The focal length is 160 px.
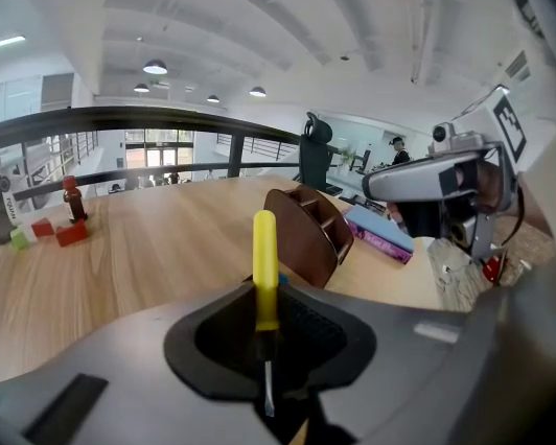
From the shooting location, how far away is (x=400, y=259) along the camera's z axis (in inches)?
14.69

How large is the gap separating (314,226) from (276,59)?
19.241 ft

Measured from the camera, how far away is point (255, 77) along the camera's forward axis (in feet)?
14.181

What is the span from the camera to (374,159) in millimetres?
4271

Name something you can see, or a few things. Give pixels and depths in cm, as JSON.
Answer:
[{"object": "screwdriver", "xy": [264, 265], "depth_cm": 10.6}, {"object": "brown box", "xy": [307, 234], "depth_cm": 24.3}]

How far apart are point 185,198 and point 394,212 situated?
0.472 metres

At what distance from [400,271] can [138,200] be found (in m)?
0.709

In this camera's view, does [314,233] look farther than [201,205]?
No

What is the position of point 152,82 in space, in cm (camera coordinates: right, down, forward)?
(-414.7, -467.1, 307.5)

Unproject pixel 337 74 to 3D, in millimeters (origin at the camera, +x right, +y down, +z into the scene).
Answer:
(1851, -4218, 3359)

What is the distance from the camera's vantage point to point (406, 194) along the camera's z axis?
111mm

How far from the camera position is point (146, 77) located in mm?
2834

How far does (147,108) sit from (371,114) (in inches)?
200.54

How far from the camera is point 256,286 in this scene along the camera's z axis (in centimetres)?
10.3

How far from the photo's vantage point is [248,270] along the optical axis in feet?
0.847

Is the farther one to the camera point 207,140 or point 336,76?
point 207,140

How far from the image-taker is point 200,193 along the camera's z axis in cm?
45.6

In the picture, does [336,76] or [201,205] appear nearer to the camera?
[201,205]
